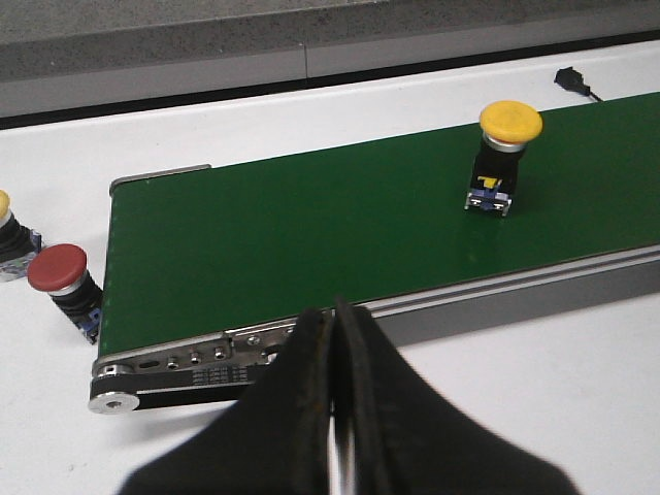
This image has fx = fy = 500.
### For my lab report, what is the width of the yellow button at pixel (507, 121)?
3.6 cm

